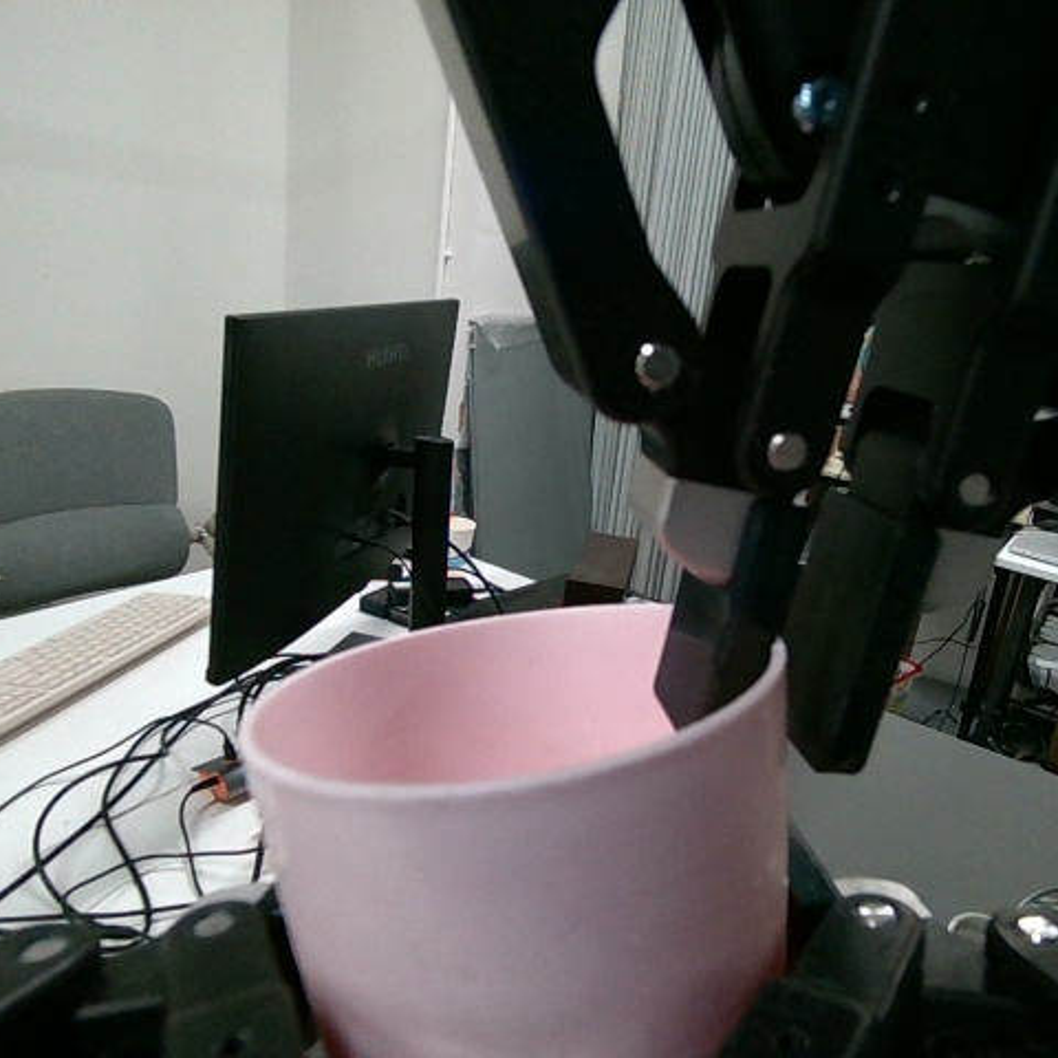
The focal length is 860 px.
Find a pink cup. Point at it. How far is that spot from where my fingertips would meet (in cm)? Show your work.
Where the fingertips would meet: pixel (570, 861), depth: about 16.4 cm
Pink cup: pixel (532, 871), depth: about 8.6 cm
Forward = object depth - fingertip depth = 8.6 - 16.4 = -7.8 cm
Right of the fingertips: about 0.1 cm
Down from the fingertips: about -2.9 cm
Distance = sqrt(forward^2 + right^2 + down^2) = sqrt((-7.8)^2 + 0.1^2 + (-2.9)^2) = 8.3 cm
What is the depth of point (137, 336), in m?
2.22
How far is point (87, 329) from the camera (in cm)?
211.5
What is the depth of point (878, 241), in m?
0.10
